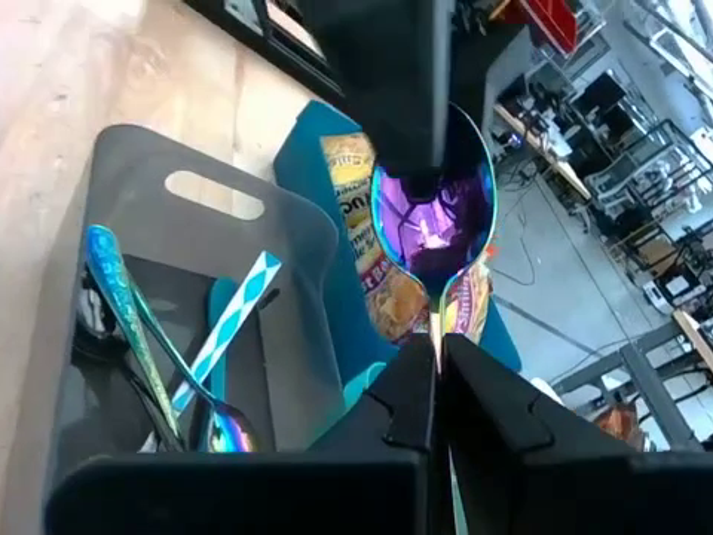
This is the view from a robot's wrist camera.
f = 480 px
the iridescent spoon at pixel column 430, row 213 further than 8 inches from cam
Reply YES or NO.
NO
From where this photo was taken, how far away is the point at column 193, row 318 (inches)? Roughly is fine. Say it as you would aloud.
Twelve inches
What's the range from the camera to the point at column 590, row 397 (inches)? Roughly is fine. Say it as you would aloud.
One hundred eleven inches
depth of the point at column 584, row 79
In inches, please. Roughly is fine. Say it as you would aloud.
Two hundred one inches
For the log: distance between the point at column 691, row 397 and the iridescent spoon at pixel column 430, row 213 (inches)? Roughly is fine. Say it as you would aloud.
One hundred twenty-six inches
